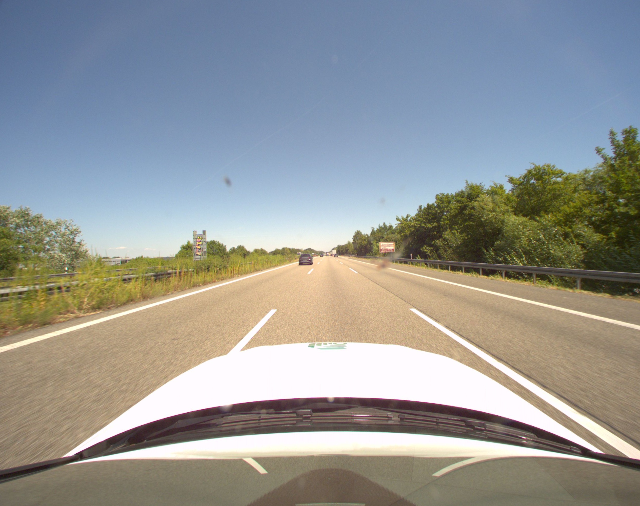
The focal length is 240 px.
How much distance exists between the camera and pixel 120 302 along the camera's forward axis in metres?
7.52

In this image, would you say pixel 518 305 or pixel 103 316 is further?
pixel 518 305

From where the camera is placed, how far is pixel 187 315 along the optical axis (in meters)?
6.07

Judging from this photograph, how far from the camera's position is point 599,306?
20.8 feet

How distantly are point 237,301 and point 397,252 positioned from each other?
4719 centimetres

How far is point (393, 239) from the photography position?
2021 inches

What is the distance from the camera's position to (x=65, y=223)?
103ft

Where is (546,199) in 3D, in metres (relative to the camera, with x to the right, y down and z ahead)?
(16.45, -3.80, 17.73)

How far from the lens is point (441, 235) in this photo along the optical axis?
3114cm

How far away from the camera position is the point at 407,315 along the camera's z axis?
5767 mm

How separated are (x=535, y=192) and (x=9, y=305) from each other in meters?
26.7

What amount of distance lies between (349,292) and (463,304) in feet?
12.6

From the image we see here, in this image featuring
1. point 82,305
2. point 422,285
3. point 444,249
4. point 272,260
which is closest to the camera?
point 82,305

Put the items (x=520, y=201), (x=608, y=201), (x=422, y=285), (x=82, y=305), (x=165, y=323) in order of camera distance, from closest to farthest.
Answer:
(x=165, y=323)
(x=82, y=305)
(x=422, y=285)
(x=608, y=201)
(x=520, y=201)

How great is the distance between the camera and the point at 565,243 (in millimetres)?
15943

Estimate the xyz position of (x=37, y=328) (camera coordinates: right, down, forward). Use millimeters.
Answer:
(-6296, 1670, 5261)

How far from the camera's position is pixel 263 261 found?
27203 millimetres

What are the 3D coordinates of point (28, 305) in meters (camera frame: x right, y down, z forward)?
(-8.28, 1.50, 6.69)

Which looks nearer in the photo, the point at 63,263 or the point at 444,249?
the point at 444,249

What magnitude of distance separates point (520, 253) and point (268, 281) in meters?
16.4

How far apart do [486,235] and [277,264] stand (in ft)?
75.9

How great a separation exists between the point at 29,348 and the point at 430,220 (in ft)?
118

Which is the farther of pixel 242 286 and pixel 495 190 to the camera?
pixel 495 190
